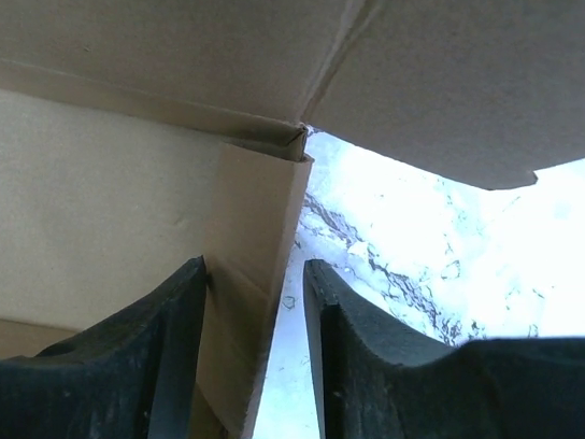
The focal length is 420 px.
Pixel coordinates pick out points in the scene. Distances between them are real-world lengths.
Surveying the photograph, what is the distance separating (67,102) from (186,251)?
7.1cm

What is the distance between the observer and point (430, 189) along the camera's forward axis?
18.0 cm

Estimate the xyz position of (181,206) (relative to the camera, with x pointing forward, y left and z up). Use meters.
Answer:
(0.164, 0.044, 0.005)

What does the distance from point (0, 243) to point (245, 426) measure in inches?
4.58

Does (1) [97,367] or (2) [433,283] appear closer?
(1) [97,367]

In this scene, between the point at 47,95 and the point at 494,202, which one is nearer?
the point at 47,95

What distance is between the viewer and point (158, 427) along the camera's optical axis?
8.2 cm

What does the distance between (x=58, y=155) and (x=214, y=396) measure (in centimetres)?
10.5

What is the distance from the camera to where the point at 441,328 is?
0.194m

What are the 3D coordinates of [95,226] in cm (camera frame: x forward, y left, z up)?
(16.1, 7.7, -0.3)

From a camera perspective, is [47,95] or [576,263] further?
[576,263]

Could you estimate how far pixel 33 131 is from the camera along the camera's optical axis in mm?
152

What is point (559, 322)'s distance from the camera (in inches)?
7.94

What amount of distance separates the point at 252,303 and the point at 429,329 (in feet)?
0.329

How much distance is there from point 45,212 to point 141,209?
3.6cm

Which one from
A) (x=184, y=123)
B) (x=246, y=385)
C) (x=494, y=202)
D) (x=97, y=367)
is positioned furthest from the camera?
(x=494, y=202)

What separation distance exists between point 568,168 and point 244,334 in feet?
0.513

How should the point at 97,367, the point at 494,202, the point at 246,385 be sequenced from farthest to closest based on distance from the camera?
the point at 494,202 → the point at 246,385 → the point at 97,367

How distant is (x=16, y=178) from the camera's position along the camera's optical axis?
0.154m

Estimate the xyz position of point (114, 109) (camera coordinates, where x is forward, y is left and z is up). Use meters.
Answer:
(0.149, 0.064, 0.040)

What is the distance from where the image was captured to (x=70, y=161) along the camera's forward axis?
0.155 m

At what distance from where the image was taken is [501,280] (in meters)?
0.193

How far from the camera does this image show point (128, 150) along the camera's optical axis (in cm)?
15.7
